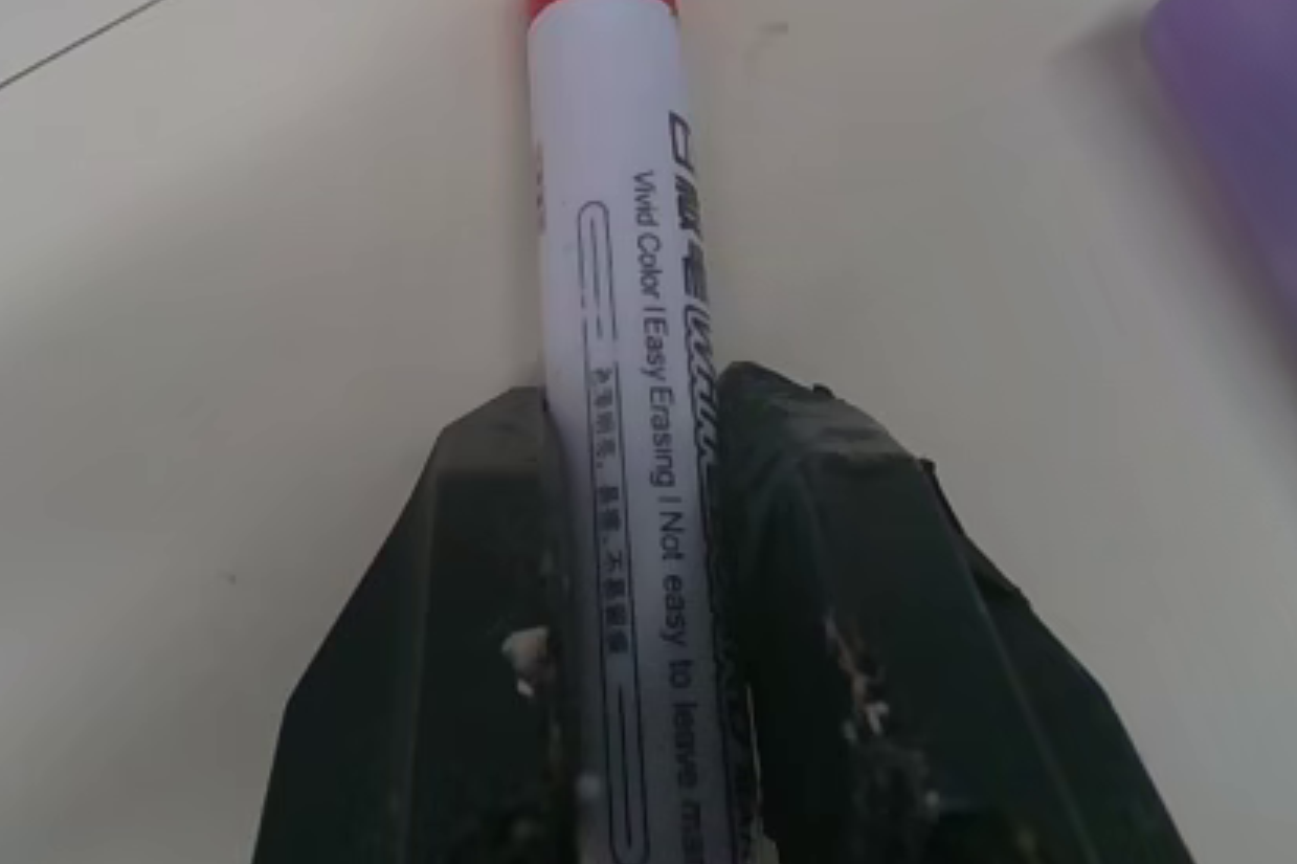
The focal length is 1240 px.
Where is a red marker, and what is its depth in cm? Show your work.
Pixel: (617, 186)
Edge pixels: (550, 405), (714, 397)
Size in the image = √((714 - 550)² + (405 - 397)²) = 164 px
True size ≈ 1.2 cm
Distance from the camera = focal length · true size / size in the image = 1240 · 1.2 / 164 = 9.1 cm
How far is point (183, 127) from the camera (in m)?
0.122
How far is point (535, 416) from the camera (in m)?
0.091
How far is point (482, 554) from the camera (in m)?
0.073
